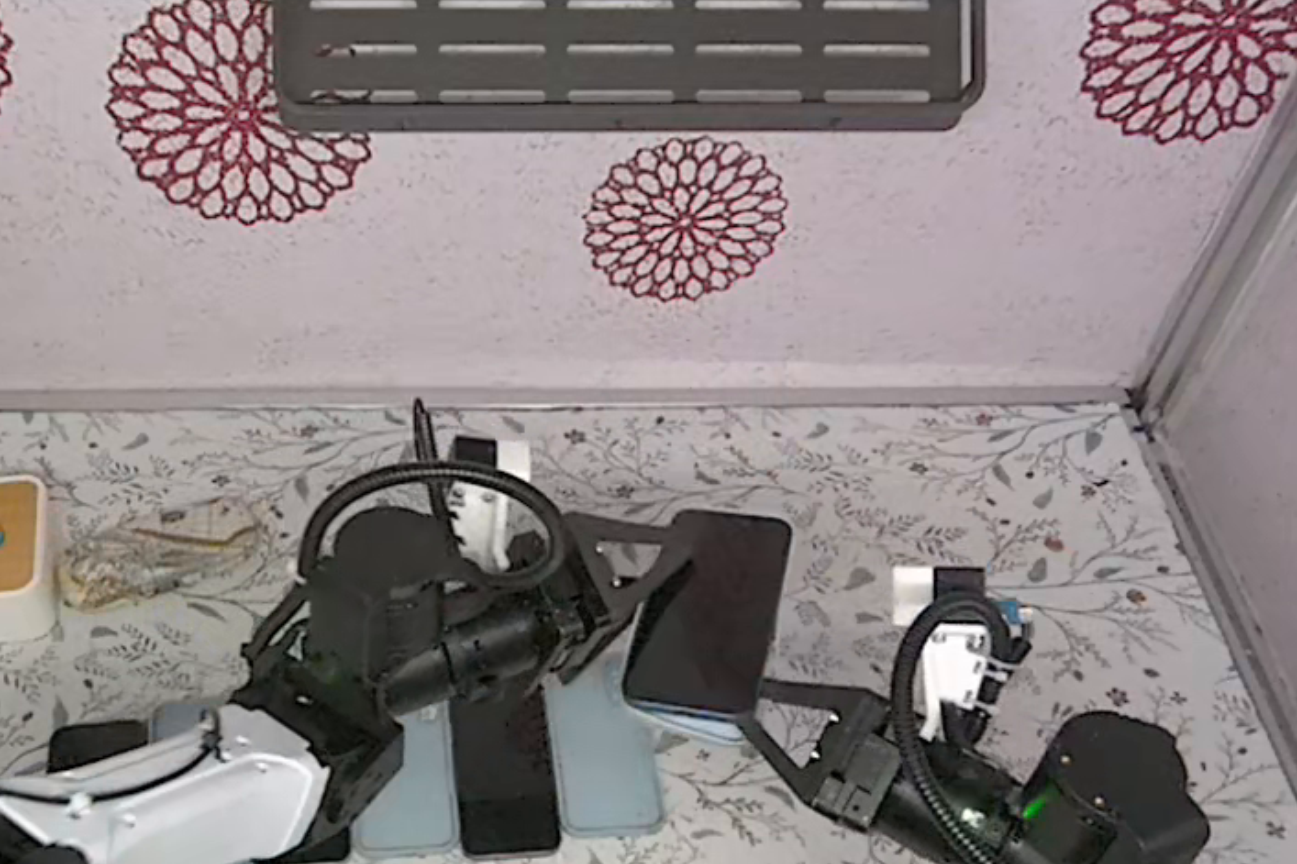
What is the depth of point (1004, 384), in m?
1.272
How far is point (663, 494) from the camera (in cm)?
117.4
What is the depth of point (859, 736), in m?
0.687
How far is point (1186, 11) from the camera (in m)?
0.999
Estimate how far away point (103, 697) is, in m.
1.041
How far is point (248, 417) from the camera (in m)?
1.229
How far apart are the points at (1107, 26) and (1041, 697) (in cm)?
50.3
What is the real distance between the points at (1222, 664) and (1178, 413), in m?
0.297
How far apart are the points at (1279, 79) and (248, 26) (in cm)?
78.2
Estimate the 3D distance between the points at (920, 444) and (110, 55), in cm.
75.3
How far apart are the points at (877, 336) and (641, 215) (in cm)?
27.1
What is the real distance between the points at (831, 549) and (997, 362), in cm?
28.4
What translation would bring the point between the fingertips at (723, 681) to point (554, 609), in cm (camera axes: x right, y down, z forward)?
-9.2, -4.0, -1.5
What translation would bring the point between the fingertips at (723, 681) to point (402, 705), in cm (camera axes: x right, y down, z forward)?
-17.3, 1.2, -0.6
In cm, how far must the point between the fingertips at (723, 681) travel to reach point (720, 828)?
27.6
